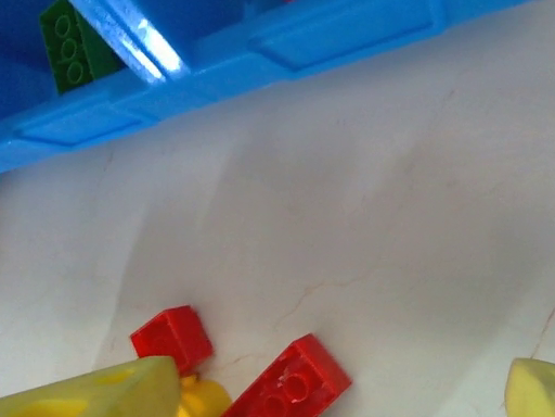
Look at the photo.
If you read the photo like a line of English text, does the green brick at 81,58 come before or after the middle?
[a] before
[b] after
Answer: [a]
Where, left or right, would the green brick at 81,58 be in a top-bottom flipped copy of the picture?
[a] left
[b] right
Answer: [a]
